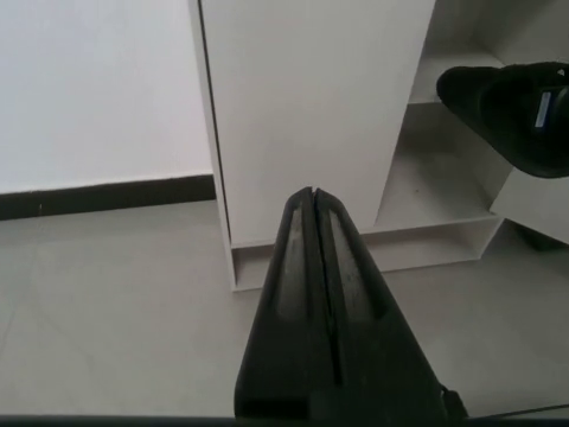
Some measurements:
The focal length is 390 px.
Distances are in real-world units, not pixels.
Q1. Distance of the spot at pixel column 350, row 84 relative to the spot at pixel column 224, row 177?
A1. Approximately 17cm.

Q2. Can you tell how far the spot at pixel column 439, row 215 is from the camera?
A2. Around 60cm.

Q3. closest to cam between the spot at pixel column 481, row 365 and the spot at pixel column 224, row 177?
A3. I'd say the spot at pixel column 224, row 177.

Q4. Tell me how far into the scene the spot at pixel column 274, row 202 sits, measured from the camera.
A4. 49cm.

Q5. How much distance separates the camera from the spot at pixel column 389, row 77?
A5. It's roughly 40cm from the lens.

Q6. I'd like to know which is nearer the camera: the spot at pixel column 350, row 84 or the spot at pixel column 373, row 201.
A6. Pretty sure it's the spot at pixel column 350, row 84.

